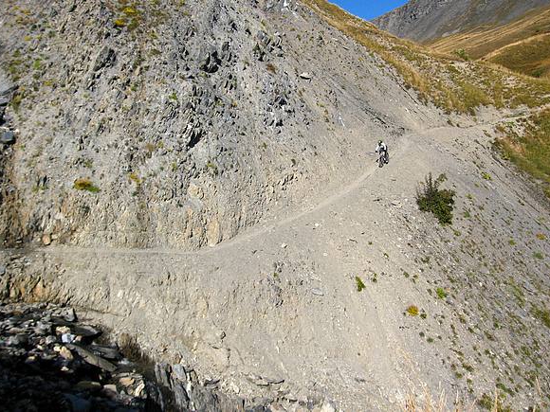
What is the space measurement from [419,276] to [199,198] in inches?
671

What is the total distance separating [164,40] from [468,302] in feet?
103

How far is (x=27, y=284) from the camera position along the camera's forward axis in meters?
17.9

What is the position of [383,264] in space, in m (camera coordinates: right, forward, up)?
(7.99, 24.29, -4.32)

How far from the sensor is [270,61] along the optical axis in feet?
113

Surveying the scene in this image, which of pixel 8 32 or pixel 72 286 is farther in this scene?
pixel 8 32

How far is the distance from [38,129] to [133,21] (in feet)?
39.5

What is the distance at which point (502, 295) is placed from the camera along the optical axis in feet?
81.4

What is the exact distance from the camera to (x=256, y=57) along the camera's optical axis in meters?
32.8

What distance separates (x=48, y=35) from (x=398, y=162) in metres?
33.7

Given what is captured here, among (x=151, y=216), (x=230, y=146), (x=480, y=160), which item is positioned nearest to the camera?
(x=151, y=216)

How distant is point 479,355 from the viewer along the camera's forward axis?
2082 cm

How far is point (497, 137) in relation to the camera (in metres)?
47.3

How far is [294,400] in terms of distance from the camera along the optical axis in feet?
59.9

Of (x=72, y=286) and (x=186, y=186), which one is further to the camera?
(x=186, y=186)

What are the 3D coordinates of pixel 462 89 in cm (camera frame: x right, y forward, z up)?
(3131, 5530, 1951)

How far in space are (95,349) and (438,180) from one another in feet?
105

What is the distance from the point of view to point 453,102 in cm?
5146

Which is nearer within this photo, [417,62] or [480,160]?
[480,160]

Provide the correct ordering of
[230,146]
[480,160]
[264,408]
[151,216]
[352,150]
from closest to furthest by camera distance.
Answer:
[264,408]
[151,216]
[230,146]
[352,150]
[480,160]

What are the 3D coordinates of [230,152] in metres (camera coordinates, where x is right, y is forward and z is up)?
(-3.56, 26.52, 4.29)

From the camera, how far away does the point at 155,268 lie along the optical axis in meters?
20.5

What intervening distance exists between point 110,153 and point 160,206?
5.13 metres
